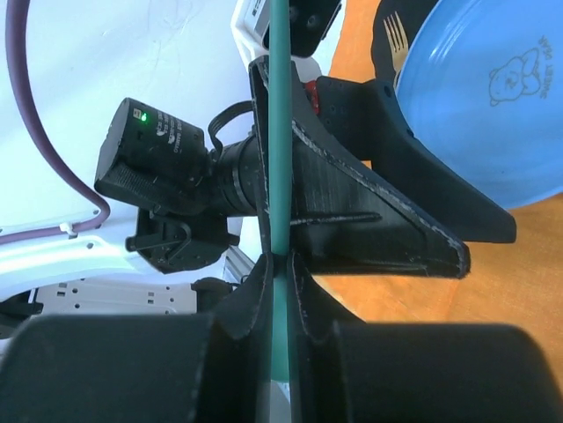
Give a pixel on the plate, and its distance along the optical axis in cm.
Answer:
(493,98), 26.3 cm

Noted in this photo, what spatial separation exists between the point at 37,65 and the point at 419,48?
2.226 feet

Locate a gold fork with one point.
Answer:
(393, 36)

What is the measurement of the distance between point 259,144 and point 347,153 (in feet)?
0.139

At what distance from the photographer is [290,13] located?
0.614 feet

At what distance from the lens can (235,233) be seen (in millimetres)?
848

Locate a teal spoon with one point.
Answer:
[280,132]

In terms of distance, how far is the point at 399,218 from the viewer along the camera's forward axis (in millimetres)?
130

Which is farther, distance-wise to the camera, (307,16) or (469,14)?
(469,14)

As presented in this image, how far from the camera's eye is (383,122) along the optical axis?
20.4cm

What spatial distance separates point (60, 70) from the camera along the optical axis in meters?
0.651

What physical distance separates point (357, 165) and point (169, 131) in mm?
126

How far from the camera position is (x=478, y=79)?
0.903 ft

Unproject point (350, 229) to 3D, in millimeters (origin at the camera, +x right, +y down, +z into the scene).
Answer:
(29, 6, 146)

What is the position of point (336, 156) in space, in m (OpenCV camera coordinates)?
(0.022, -0.025, 0.142)

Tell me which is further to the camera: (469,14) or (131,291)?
(131,291)

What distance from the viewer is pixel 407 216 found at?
128 mm

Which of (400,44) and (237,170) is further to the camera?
(400,44)

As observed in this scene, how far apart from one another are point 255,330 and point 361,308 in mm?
334

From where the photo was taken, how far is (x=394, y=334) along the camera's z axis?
0.032 metres
